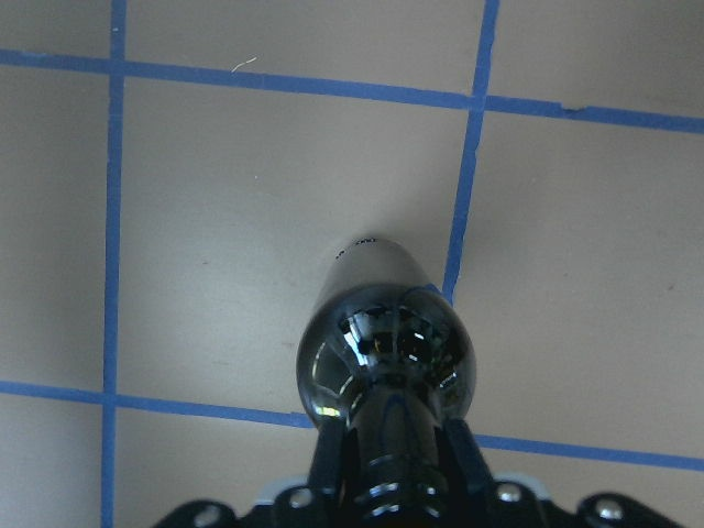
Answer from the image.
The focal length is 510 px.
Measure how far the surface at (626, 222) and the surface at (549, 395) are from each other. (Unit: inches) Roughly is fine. A straight line from the surface at (626, 222) to the surface at (549, 395) would be 5 inches long.
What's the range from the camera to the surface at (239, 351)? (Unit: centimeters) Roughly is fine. In camera coordinates, the surface at (239, 351) has a depth of 37 centimeters.
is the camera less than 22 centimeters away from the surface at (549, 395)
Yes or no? No
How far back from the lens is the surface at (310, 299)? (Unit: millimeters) From the lens, the surface at (310, 299) is about 364 millimeters away.
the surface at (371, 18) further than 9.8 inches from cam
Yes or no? Yes
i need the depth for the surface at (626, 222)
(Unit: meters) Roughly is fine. In camera coordinates, the surface at (626, 222) has a depth of 0.35 meters.
